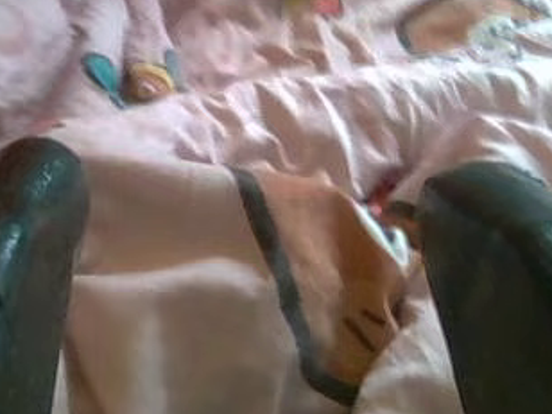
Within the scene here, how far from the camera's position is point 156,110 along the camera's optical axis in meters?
0.393

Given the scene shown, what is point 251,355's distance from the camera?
30.6 cm

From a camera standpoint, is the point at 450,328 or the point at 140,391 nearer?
the point at 450,328

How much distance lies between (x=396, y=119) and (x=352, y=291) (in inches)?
7.22

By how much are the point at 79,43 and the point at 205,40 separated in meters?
0.162

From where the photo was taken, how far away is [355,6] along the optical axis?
27.19 inches

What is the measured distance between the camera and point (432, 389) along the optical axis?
1.063 feet

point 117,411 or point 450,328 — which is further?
point 117,411

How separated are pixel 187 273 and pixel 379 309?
0.322 feet

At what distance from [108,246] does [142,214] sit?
20 mm

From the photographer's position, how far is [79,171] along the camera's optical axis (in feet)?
0.325

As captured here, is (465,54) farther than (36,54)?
Yes

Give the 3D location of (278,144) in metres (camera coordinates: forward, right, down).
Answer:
(0.454, 0.001, -0.039)

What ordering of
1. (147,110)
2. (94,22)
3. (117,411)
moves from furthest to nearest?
(94,22), (147,110), (117,411)

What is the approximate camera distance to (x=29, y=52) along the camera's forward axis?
0.437 metres

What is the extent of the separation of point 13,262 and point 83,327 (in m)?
0.225

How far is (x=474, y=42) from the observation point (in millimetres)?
687

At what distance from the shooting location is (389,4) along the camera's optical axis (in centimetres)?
71.3

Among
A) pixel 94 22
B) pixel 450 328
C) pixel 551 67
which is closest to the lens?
pixel 450 328

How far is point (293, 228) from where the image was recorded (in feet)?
1.062

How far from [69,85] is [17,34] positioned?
0.183 ft

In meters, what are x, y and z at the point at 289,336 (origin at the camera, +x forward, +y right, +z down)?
(0.311, 0.005, 0.054)

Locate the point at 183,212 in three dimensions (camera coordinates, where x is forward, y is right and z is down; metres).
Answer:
(0.308, -0.040, 0.002)
